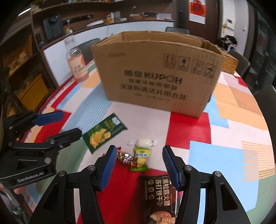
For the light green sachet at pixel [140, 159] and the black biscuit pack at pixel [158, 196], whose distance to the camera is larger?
The light green sachet sits farther back.
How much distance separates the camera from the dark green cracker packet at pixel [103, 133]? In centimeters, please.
It's roughly 19.7 centimeters from the lens.
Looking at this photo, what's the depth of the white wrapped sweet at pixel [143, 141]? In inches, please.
Maybe 7.2 inches.
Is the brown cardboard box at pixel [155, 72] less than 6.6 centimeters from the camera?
No
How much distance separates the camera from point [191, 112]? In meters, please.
0.208 meters from the camera.
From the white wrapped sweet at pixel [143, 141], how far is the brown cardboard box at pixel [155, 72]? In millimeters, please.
roughly 121 millimeters
